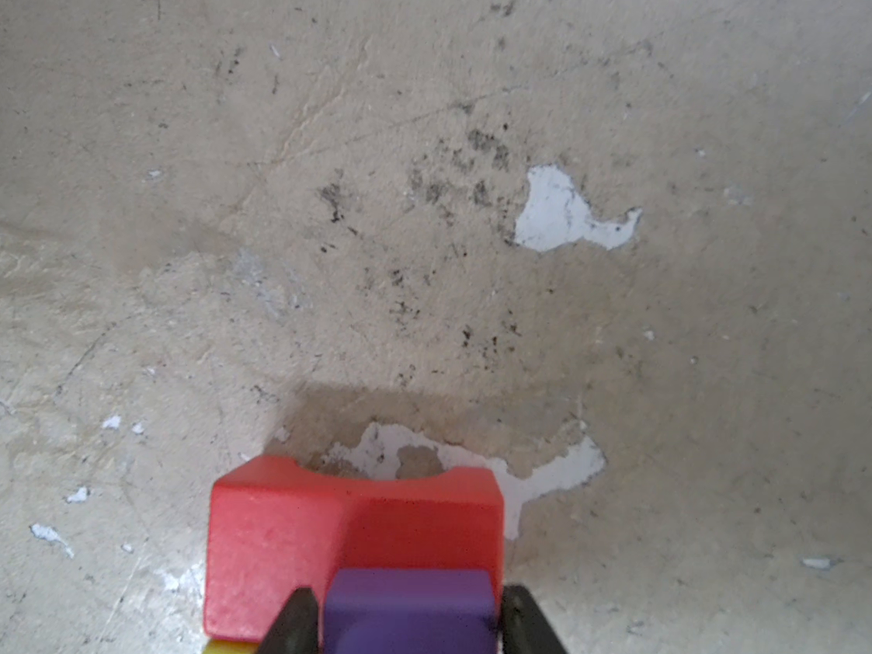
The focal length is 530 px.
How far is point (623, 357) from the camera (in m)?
0.13
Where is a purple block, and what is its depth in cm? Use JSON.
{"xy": [410, 623], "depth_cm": 8.9}
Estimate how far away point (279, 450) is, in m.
0.14
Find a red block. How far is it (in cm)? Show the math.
Location: (296, 523)
Edge pixels: (208, 545), (502, 562)
Apparent span = √((502 − 208)² + (562 − 545)²) = 294 px
Physical span ≈ 6.0 cm
Distance from the camera = focal length × physical span / apparent span = 530 × 6.0 / 294 = 10.8 cm
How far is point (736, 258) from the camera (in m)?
0.13
